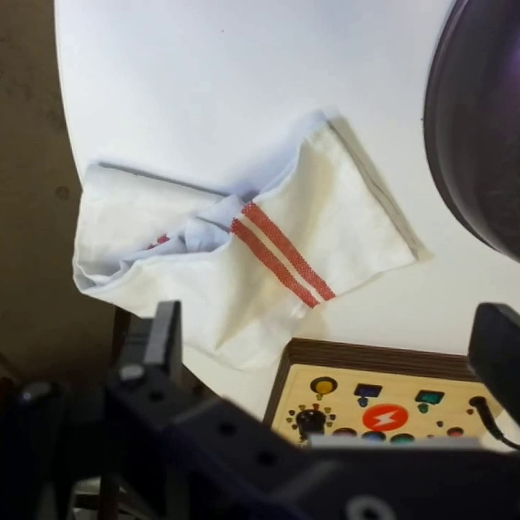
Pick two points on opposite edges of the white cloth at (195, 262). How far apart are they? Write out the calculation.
Actual size ~ 22.4 cm
Edges: (78, 287), (391, 221)
Apparent size = sqrt((391 - 78)**2 + (287 - 221)**2) = 320 px
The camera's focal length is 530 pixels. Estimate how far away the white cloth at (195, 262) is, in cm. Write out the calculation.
Depth = focal length * actual size / apparent size = 530 * 22.4 / 320 = 37.1 cm
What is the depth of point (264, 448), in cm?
8.5
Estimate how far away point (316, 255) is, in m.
0.378
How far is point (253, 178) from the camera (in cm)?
35.2
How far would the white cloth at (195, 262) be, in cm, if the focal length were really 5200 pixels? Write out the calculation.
Depth = focal length * actual size / apparent size = 5200 * 22.4 / 320 = 364.0 cm
